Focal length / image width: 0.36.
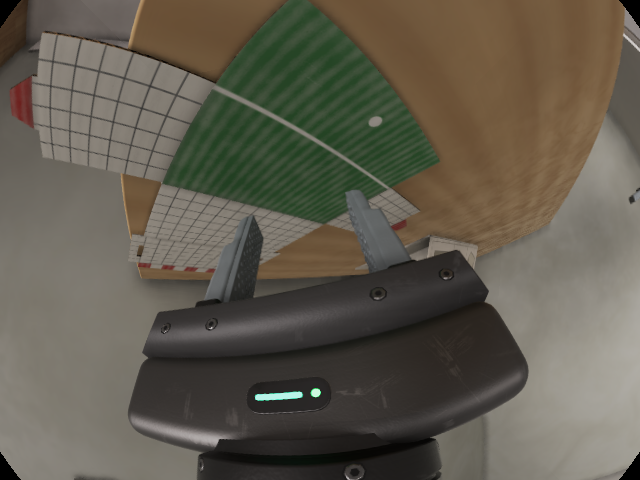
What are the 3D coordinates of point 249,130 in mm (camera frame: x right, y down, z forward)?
(-36, -56, 105)

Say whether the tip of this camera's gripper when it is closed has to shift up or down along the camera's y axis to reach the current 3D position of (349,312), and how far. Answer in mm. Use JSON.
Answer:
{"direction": "down", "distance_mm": 34}

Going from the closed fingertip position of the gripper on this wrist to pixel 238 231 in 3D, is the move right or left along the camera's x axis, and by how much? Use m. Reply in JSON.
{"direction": "left", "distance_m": 0.037}

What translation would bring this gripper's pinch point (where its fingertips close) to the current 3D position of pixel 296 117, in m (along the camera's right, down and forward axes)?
(0.000, -0.046, -0.047)

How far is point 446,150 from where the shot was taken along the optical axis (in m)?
0.15

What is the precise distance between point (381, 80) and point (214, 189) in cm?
12.2

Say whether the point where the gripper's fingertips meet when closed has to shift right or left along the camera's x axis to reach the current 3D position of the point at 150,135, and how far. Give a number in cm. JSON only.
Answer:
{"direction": "left", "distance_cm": 7.3}

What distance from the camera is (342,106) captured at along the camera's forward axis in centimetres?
10.3

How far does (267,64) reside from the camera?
7.3 cm

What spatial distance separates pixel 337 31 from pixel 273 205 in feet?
0.45

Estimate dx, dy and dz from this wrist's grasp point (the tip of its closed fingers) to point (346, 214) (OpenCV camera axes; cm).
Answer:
(3.8, -0.9, 7.6)

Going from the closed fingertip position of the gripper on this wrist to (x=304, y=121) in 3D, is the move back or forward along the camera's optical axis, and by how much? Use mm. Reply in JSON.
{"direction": "back", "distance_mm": 43}

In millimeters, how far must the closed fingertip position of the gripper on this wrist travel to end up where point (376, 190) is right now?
78

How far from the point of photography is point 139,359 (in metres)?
0.25

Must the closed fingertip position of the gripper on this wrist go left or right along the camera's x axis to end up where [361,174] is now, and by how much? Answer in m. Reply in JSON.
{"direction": "right", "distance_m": 0.042}

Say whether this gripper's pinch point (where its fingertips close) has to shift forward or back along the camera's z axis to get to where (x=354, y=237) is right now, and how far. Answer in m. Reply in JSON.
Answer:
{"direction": "forward", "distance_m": 0.154}

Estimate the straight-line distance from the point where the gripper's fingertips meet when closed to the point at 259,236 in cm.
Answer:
3.1

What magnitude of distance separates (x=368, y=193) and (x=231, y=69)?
14.9 cm

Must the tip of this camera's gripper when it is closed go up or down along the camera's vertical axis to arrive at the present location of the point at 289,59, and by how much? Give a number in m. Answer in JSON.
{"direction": "up", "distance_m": 0.057}

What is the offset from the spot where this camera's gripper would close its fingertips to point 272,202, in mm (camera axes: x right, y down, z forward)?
(-26, -14, 26)
